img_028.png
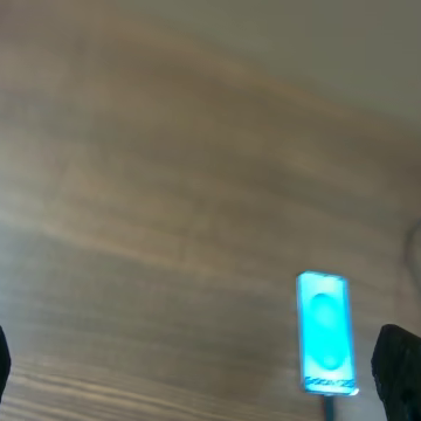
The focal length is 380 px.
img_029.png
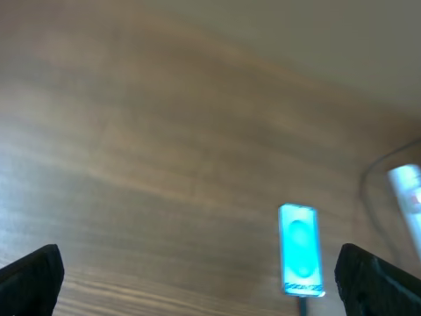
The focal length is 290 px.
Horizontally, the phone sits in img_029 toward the right.
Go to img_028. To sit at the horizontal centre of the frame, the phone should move left.
